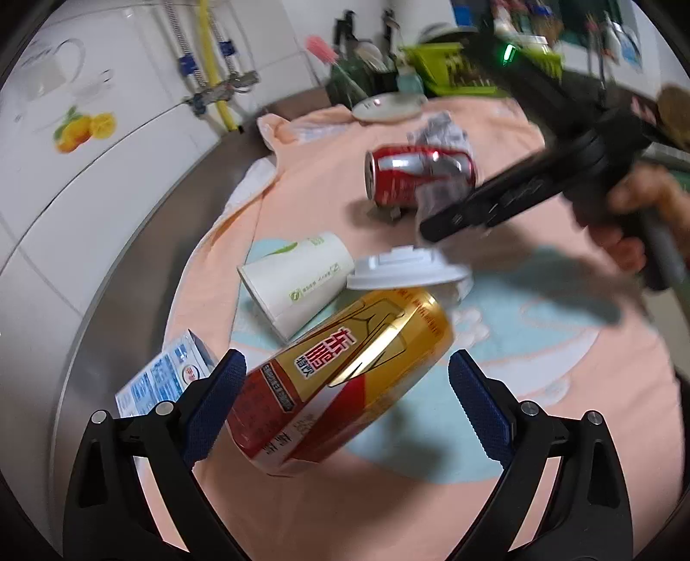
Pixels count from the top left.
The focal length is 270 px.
If you stretched a string from the spot at (256, 295) straight to the spot at (532, 228), how long would it be?
27.2 centimetres
Any idea how far the spot at (522, 422) is from the spot at (381, 222)?
26.1 centimetres
camera to the spot at (522, 422) distance pls
6.0 centimetres
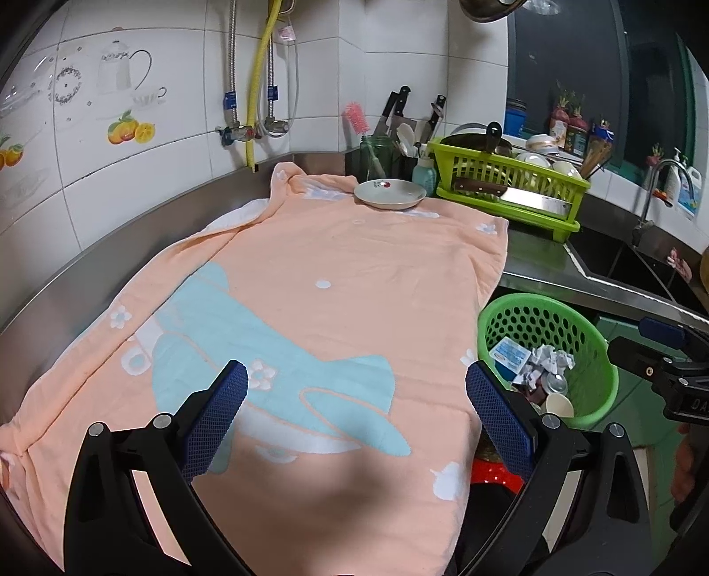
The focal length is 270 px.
If you stretched a string from the spot at (306, 491) straight to the spot at (511, 453), how long would it be?
17.3 centimetres
Any idea how far the spot at (467, 485) is from the spot at (254, 85)?
76.6 centimetres
camera to the spot at (457, 302) distance pls
35.7 centimetres
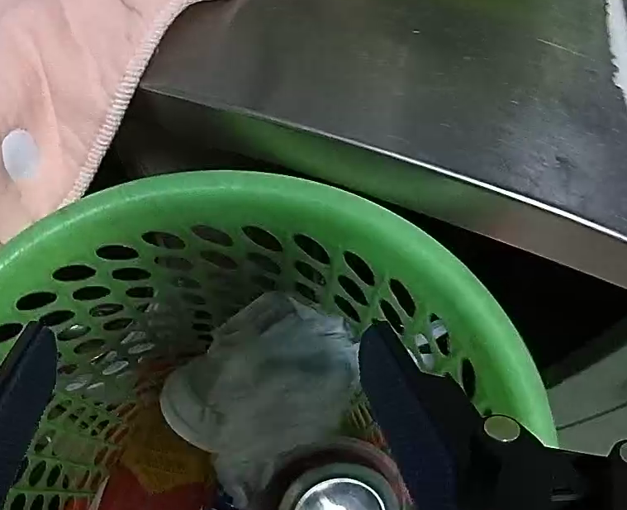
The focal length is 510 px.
If you stretched a string from the spot at (293, 410) straight to the spot at (205, 161), how long would it be?
14.3 centimetres
Any idea how far the spot at (56, 246) is from the spot at (606, 426)?
40.1 centimetres
camera to the spot at (56, 246) distance pls
20.4 centimetres
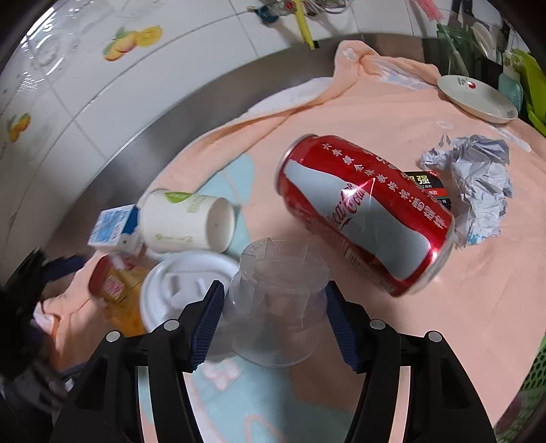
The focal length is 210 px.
If you stretched a string from the spot at (112, 321) straight to the spot at (245, 376), how long would it be?
11.8 centimetres
Any idea how far the spot at (125, 268) is from the spot at (153, 288)?
7.0 centimetres
camera to the spot at (378, 225) distance pls
9.4 centimetres
